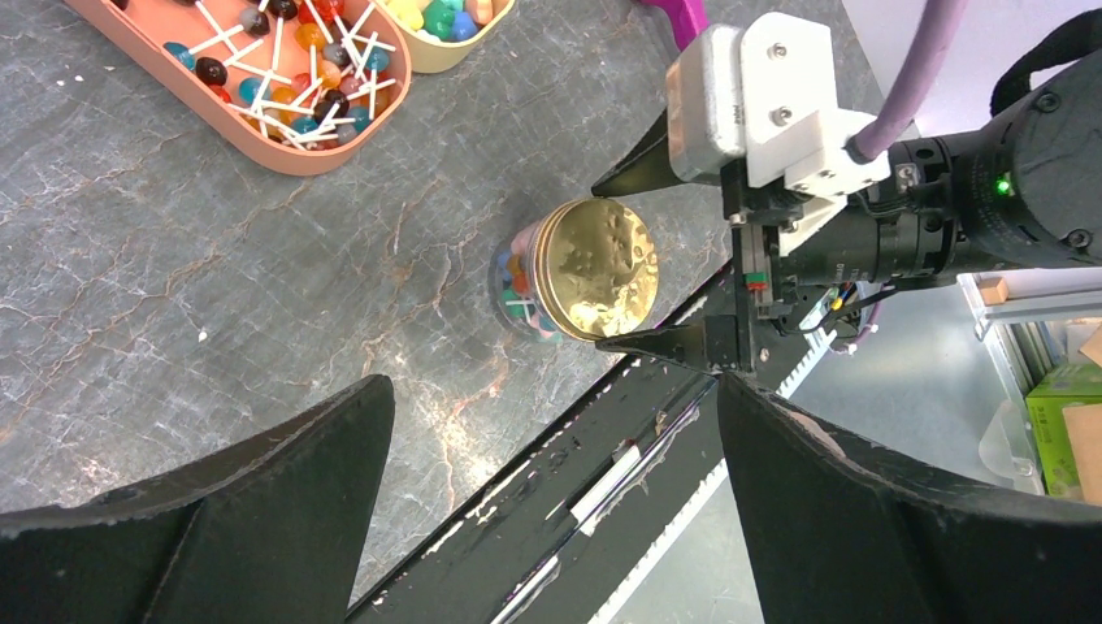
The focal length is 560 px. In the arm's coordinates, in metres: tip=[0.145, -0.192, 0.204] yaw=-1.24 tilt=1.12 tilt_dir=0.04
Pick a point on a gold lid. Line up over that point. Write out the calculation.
Gold lid: at (594, 259)
Where the gripper would land: (375, 395)
Gap right in the image: about 0.102 m
Gap up in the image: about 0.076 m
Image right, in the arm's axes = (cos(yaw), sin(yaw)) = (cos(-1.24), sin(-1.24)) = (0.325, -0.946)
Image up, in the arm's axes = (-sin(yaw), cos(yaw)) = (0.946, 0.325)
Move = gap right * image right + gap up * image up = 0.102 * (0.325, -0.946) + 0.076 * (0.946, 0.325) = (0.105, -0.072) m
Goal = tip + move = (0.145, -0.192) + (0.105, -0.072) = (0.250, -0.264) m
Length of the move = sqrt(0.105^2 + (-0.072)^2) = 0.127 m
Lined up before moving (within 0.02 m)? 0.127 >= 0.02, so no
